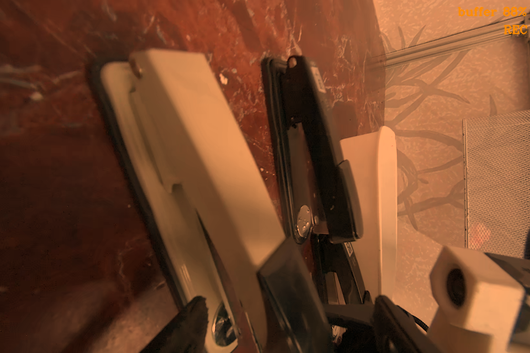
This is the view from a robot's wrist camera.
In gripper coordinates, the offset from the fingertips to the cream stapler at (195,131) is 3.3 cm left, 6.8 cm up and 1.6 cm forward.
